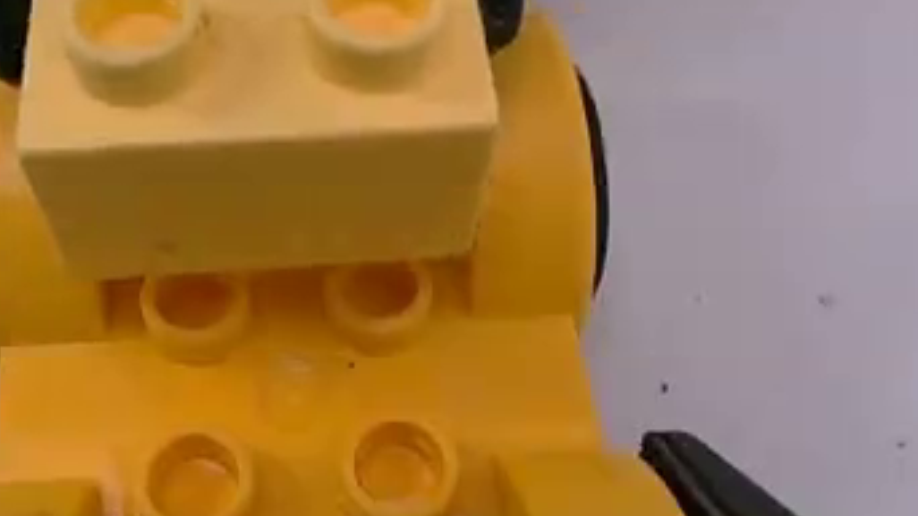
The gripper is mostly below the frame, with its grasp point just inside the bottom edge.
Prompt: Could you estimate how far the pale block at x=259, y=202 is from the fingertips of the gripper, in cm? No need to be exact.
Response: 3 centimeters

